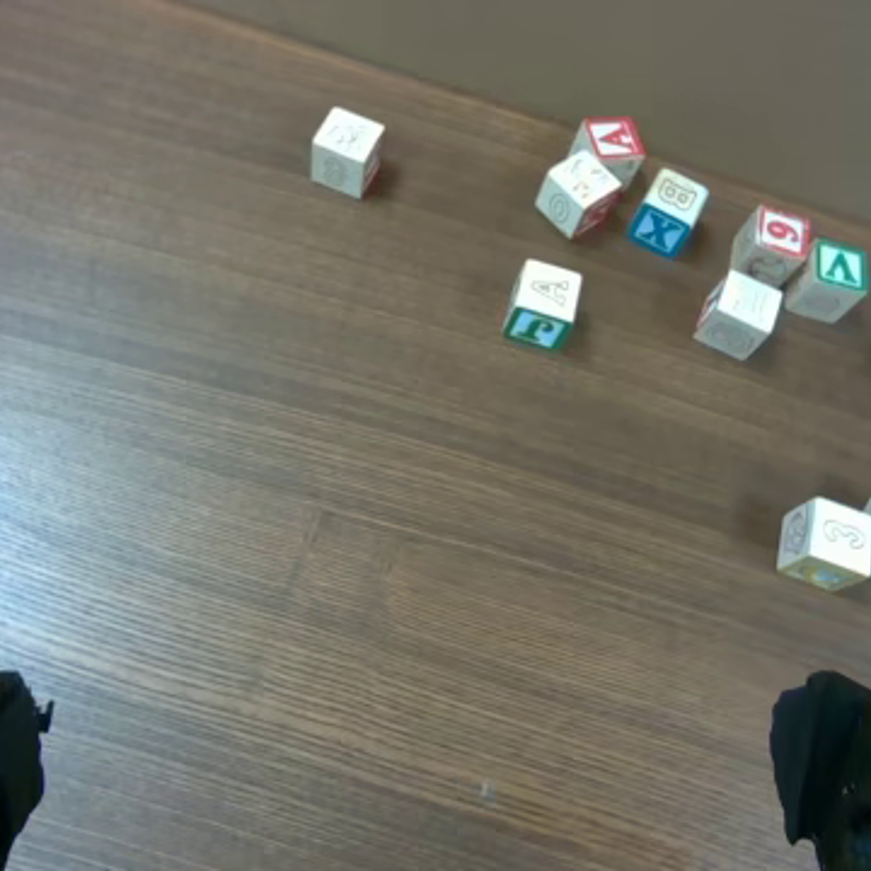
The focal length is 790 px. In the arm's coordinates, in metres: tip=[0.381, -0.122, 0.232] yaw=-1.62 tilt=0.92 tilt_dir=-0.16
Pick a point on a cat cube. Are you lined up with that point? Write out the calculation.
Cat cube: pixel (347, 143)
Spot straight below the gripper: (332, 788)
Offset right in the image: about -0.011 m
Offset up in the image: about 0.311 m
Image right, in the arm's axes = (cos(yaw), sin(yaw)) = (cos(-1.62), sin(-1.62)) = (-0.049, -0.999)
Image up, in the arm's axes = (-sin(yaw), cos(yaw)) = (0.999, -0.049)
Move = offset right * image right + offset up * image up = -0.011 * (-0.049, -0.999) + 0.311 * (0.999, -0.049) = (0.311, -0.004) m
Goal = tip + move = (0.381, -0.122) + (0.311, -0.004) = (0.692, -0.126) m
Distance to move = sqrt(0.311^2 + (-0.004)^2) = 0.311 m
Lined up (within 0.02 m)? 0.311 >= 0.02, so no
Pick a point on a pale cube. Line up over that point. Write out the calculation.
Pale cube: pixel (739, 315)
Spot straight below the gripper: (332, 788)
Offset right in the image: about 0.194 m
Offset up in the image: about 0.223 m
Image right, in the arm's axes = (cos(yaw), sin(yaw)) = (cos(-1.62), sin(-1.62)) = (-0.049, -0.999)
Image up, in the arm's axes = (-sin(yaw), cos(yaw)) = (0.999, -0.049)
Move = offset right * image right + offset up * image up = 0.194 * (-0.049, -0.999) + 0.223 * (0.999, -0.049) = (0.213, -0.205) m
Goal = tip + move = (0.381, -0.122) + (0.213, -0.205) = (0.594, -0.327) m
Distance to move = sqrt(0.213^2 + (-0.205)^2) = 0.296 m
Already lined up (within 0.02 m)? 0.296 >= 0.02, so no
